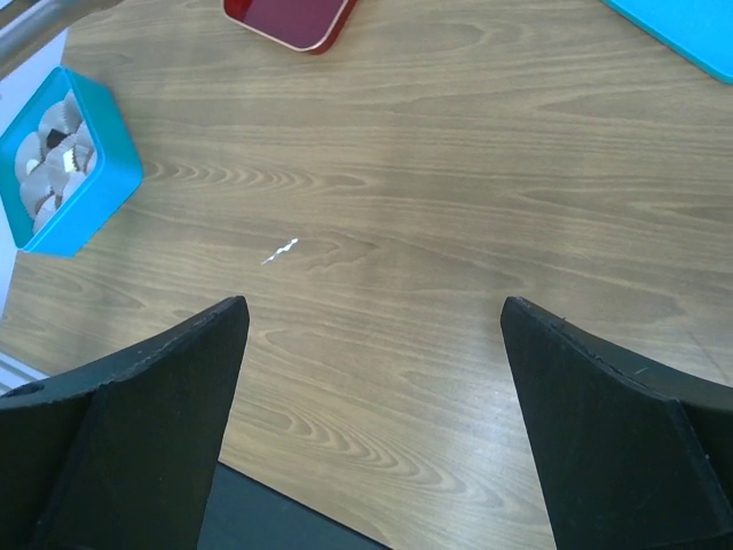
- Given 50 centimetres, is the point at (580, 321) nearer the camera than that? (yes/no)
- Yes
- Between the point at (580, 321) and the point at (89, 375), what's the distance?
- 32.9 centimetres
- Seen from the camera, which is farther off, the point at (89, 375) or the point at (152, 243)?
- The point at (152, 243)
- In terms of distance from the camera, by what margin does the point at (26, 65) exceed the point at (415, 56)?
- 23.7 centimetres
